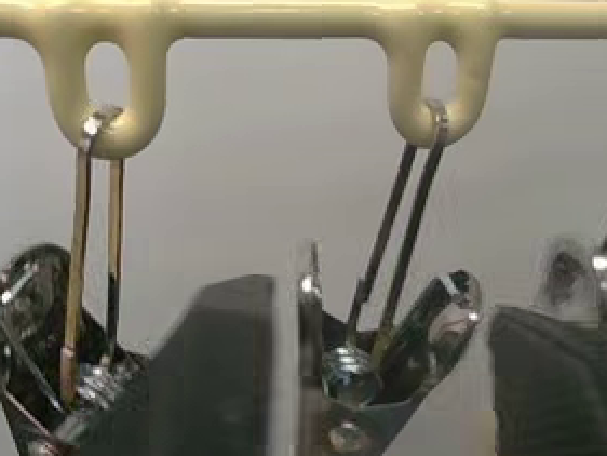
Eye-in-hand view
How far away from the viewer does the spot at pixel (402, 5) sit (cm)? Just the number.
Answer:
16.7
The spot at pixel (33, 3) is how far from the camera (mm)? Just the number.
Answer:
124
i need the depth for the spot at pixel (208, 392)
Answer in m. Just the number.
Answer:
0.076
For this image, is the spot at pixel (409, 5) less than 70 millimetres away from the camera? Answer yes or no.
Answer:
No
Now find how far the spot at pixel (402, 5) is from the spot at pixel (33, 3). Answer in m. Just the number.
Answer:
0.073
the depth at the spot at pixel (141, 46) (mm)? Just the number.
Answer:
131
